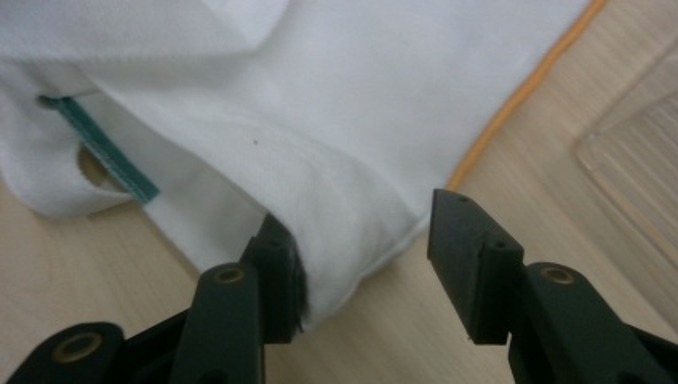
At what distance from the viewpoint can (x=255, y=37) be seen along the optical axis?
0.410 ft

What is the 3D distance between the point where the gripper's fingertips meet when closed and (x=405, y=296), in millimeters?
37

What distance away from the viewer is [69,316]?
11.0cm

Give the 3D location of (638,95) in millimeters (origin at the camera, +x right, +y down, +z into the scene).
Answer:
(144, -46, 165)

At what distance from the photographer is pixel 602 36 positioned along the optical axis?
0.562ft

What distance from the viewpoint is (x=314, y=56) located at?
13.2 cm

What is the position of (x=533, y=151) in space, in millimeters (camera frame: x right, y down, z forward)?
(84, -18, 149)

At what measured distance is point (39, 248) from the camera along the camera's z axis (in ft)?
0.373

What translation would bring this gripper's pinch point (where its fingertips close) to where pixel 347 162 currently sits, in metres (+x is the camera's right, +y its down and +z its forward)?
(-0.006, -0.017, 0.005)

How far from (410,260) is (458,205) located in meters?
0.042

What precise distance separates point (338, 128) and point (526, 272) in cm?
7.9

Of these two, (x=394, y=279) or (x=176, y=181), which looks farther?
(x=394, y=279)

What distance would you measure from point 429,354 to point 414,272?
0.093 ft

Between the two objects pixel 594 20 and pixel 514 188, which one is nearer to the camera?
pixel 514 188

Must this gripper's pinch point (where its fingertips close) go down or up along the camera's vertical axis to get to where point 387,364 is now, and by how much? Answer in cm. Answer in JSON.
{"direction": "down", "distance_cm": 5.3}

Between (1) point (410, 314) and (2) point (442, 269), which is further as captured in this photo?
(1) point (410, 314)

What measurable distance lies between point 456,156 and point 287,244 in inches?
3.67

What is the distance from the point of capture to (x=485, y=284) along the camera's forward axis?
2.73 inches

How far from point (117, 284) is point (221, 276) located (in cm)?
7.0

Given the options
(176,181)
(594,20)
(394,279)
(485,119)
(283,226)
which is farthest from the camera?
(594,20)

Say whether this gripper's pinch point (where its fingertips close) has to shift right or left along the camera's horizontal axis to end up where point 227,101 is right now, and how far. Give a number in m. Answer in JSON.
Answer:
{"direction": "left", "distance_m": 0.047}

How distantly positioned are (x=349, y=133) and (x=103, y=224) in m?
0.091

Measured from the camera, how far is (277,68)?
128 millimetres

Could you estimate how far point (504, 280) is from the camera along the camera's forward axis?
6.9cm

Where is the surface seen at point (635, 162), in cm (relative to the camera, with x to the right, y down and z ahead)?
(13.3, -1.3, 15.5)

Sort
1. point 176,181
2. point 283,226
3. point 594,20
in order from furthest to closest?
point 594,20
point 176,181
point 283,226

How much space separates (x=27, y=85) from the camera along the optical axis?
0.317 feet
